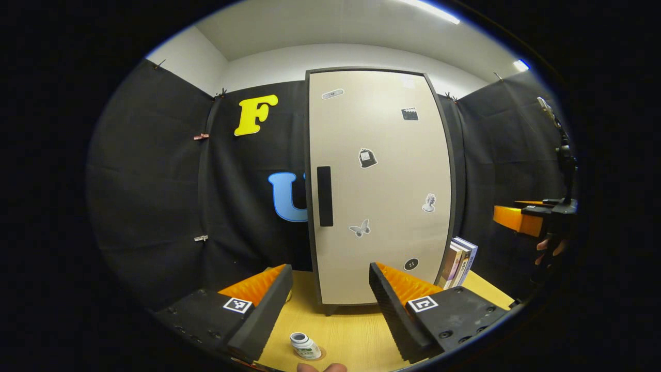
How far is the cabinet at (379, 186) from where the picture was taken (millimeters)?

383 millimeters

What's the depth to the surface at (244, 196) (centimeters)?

88.0 centimeters

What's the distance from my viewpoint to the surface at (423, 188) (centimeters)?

36.8 centimeters

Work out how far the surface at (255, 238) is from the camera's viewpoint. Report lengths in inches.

34.5 inches

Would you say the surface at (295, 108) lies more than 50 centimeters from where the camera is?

Yep

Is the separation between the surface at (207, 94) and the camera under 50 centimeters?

Nope

